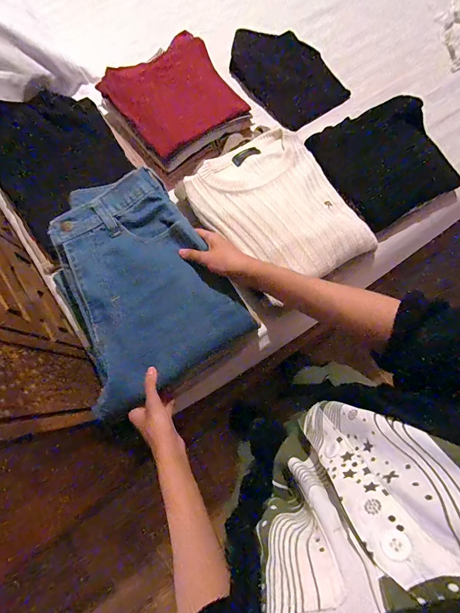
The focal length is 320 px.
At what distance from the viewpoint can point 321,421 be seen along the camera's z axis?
29.6cm

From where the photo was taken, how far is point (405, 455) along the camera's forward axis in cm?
20.8

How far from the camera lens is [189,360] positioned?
18.52 inches

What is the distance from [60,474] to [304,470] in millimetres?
255

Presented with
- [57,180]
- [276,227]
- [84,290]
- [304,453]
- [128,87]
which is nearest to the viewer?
[304,453]

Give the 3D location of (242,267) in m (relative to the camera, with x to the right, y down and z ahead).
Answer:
(0.016, -0.051, 0.427)

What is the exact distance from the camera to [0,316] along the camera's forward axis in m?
0.41

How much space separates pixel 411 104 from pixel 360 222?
265 millimetres

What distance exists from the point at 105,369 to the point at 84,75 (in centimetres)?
64.5

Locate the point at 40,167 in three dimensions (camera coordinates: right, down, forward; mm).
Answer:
(-393, -287, 672)

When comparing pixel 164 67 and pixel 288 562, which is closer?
pixel 288 562

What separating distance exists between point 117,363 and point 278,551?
0.31 metres

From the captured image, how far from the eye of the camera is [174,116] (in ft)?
2.07

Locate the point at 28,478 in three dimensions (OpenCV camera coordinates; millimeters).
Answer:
(-194, 165, 312)

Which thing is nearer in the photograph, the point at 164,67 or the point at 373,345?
the point at 373,345

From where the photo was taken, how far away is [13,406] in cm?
32.9

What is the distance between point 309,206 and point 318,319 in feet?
0.77

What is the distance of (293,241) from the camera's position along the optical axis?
0.52 m

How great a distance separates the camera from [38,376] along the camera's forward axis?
1.324 feet

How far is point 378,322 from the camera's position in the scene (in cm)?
35.1

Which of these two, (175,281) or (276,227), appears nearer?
(175,281)

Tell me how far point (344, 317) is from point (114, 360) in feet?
1.00

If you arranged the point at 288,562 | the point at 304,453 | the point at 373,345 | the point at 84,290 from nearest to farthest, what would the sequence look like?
the point at 288,562
the point at 304,453
the point at 373,345
the point at 84,290
